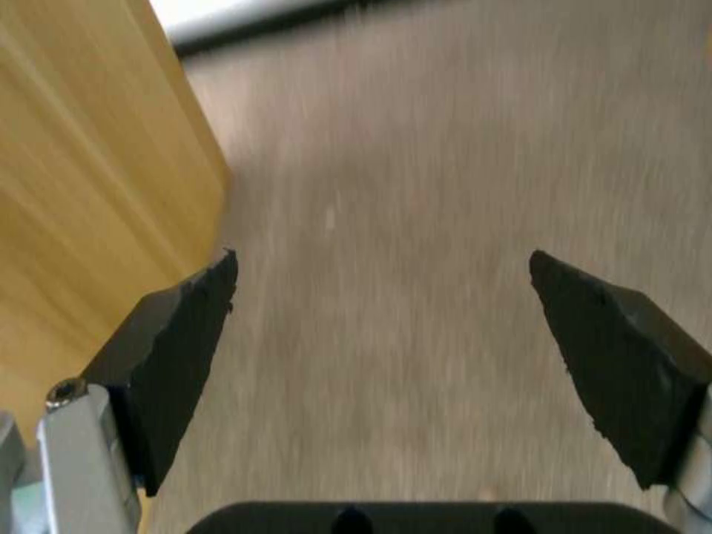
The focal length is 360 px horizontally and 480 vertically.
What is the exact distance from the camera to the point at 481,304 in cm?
33.8

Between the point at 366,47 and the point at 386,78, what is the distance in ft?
0.249

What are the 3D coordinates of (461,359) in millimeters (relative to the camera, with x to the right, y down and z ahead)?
(95, 60, 320)

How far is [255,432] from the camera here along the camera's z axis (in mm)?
335

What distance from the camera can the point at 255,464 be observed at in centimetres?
32.2

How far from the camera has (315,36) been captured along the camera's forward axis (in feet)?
2.015

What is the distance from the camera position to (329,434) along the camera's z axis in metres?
0.318

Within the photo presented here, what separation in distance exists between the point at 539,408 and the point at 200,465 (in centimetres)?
30.2

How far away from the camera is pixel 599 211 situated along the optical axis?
351 mm

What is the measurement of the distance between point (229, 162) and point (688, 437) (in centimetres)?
53.4

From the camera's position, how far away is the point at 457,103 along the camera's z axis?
1.518 feet

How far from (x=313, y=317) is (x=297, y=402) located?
0.067 metres

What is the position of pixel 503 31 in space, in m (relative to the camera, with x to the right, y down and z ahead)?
(0.210, -0.254, 0.505)

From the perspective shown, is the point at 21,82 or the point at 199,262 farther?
the point at 199,262

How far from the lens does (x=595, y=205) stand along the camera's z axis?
1.161 feet

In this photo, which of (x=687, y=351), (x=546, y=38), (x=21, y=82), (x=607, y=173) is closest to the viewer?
(x=687, y=351)

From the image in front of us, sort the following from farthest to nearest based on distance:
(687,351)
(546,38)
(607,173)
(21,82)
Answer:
(546,38), (607,173), (21,82), (687,351)

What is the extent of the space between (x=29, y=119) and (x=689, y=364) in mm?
369

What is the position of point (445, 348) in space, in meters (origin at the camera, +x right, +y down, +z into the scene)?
(0.082, 0.054, 0.328)

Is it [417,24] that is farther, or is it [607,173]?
[417,24]

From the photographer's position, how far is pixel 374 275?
14.93 inches

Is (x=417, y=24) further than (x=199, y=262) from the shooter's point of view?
Yes

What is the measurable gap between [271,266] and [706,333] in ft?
1.321
